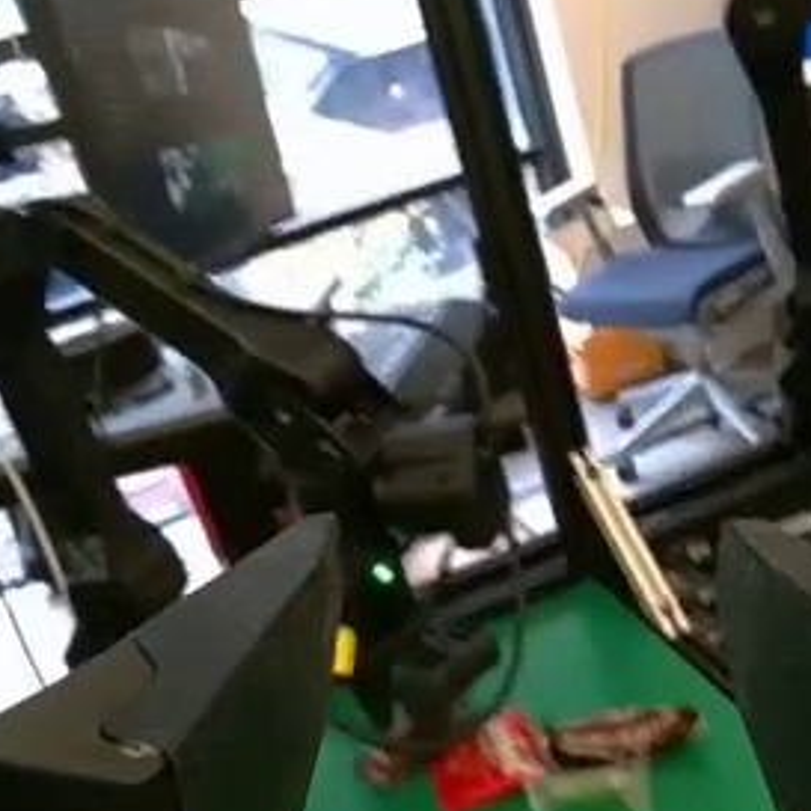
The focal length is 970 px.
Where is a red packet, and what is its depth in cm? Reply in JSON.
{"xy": [491, 764], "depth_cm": 59.3}
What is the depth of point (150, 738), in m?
0.06
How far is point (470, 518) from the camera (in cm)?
54.6
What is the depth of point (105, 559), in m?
0.66
